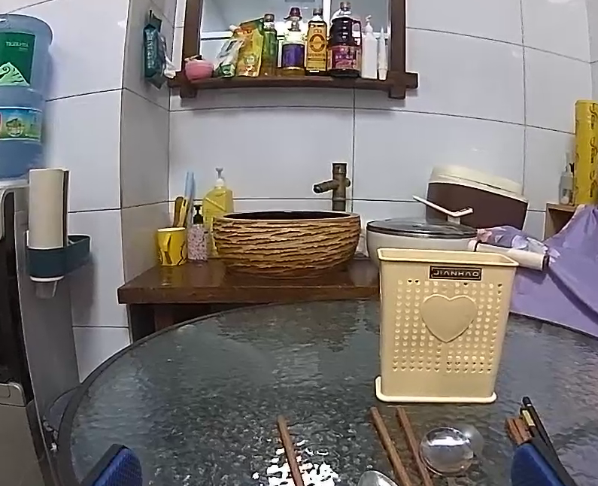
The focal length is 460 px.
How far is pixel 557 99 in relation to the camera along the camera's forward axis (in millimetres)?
1447

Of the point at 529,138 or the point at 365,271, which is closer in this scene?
the point at 365,271

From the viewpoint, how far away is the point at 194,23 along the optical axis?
4.608 ft

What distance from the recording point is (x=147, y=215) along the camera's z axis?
50.53 inches

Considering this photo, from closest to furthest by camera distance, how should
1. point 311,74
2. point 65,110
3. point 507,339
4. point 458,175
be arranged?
point 507,339, point 65,110, point 458,175, point 311,74

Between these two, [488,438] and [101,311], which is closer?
[488,438]

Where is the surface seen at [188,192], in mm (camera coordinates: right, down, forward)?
(-351, -167, 1441)

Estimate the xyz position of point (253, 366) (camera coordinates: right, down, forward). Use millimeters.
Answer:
(-60, 159, 582)

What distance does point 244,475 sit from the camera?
34.3cm

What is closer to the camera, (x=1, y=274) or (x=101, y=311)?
(x=1, y=274)

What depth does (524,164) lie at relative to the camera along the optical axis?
1480 millimetres

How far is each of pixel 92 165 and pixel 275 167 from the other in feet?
1.993

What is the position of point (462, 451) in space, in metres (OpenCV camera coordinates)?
(0.137, 0.171, 0.340)

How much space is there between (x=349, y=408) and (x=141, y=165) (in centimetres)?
99.6

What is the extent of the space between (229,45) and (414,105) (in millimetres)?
629

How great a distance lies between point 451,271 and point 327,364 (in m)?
0.226

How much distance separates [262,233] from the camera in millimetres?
1072

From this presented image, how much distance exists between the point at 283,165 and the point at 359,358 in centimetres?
98.3

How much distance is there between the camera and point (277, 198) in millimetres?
1502

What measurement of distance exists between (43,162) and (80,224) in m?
0.202

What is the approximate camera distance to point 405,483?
317 mm

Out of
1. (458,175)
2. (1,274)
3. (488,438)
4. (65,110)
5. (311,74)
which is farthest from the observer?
(311,74)

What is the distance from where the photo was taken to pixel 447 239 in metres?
1.042
